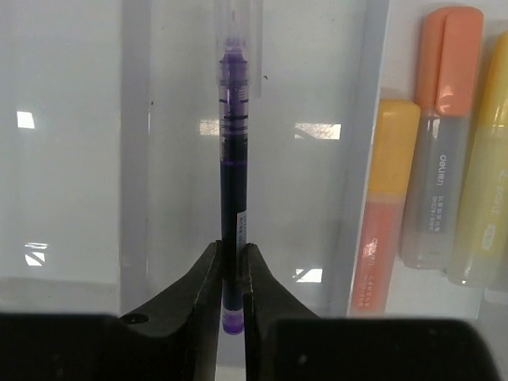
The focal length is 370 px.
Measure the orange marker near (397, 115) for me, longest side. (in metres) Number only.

0.100

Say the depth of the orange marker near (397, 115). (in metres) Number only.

0.157

